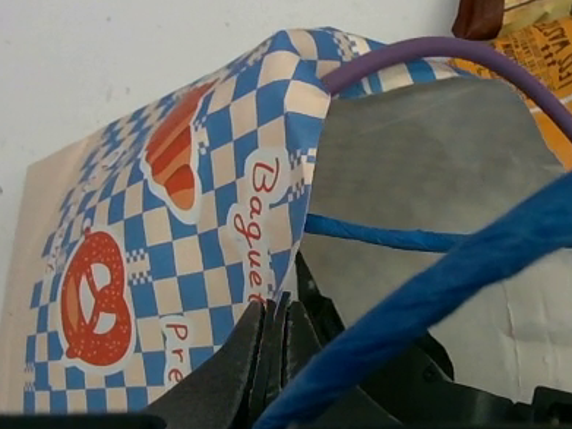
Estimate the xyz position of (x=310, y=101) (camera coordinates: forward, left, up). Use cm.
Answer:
(15.7, -0.7, 3.0)

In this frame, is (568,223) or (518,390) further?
(518,390)

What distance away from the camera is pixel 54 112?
1.630ft

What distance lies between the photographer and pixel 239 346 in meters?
0.111

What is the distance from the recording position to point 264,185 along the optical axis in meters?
0.156

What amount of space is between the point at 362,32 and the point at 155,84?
0.196 meters

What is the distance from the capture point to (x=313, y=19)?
21.43 inches

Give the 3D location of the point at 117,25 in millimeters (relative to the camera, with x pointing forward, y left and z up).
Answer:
(529, 152, 170)

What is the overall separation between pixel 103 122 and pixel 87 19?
106 millimetres

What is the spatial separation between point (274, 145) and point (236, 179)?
17 mm

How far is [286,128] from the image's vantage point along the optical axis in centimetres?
15.3

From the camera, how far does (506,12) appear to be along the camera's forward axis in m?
0.481

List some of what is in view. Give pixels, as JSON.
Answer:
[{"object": "cable", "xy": [515, 60]}]

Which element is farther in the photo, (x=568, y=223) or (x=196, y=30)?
(x=196, y=30)

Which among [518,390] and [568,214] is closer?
[568,214]

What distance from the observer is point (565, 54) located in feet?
1.420

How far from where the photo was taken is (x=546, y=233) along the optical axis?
0.191 ft

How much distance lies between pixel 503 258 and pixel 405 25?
52.9 centimetres
